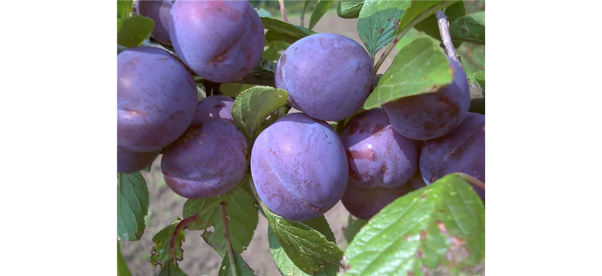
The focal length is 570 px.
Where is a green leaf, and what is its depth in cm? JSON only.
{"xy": [413, 73], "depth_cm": 22.4}
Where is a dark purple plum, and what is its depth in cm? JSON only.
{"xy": [299, 167], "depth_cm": 26.0}
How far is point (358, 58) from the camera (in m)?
0.258
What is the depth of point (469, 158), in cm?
25.9
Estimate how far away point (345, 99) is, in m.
0.259
